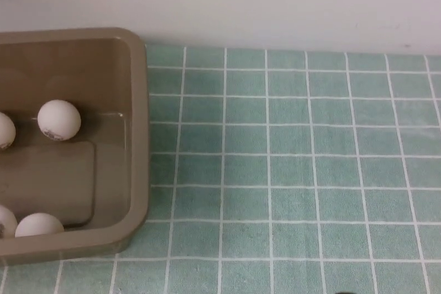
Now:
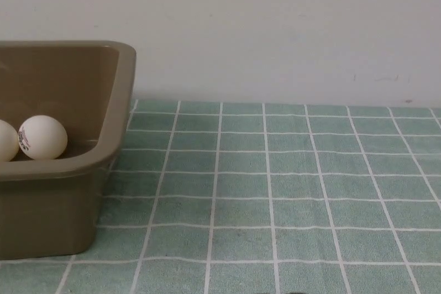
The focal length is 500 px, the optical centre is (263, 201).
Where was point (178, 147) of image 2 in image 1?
[188, 118]
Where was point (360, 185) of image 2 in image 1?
[346, 169]
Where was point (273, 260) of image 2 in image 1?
[269, 258]
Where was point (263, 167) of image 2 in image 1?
[264, 146]
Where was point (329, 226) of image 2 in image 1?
[316, 220]
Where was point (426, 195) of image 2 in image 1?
[400, 181]
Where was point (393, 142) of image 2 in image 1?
[383, 109]
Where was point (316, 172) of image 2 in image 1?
[310, 152]
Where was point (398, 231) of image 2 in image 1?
[370, 225]
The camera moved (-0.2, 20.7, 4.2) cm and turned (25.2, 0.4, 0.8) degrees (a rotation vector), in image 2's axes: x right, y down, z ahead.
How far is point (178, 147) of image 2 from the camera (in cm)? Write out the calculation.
Match in image 1: (188, 118)
Lens distortion: small
Without the rotation = (188, 118) rotated by (-25.2, -0.4, -0.8) degrees = (183, 343)
Parallax in y = 343 - 147 = 196 px
Pixels from centre = 343 - 201 = 142 px
Depth = (focal length * move down - pixels from centre * move ahead) / parallax = (500 * 20.7 - 142 * 4.2) / 196 = (10350 - 596.4) / 196 = 9753.6 / 196 = 49.8 cm
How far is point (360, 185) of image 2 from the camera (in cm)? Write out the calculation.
Match in image 1: (346, 169)
Lens distortion: small
Without the rotation = (346, 169) rotated by (-25.2, -0.4, -0.8) degrees = (349, 397)
Parallax in y = 397 - 185 = 212 px
Pixels from centre = 397 - 201 = 196 px
Depth = (focal length * move down - pixels from centre * move ahead) / parallax = (500 * 20.7 - 196 * 4.2) / 212 = (10350 - 823.2) / 212 = 9526.8 / 212 = 44.9 cm
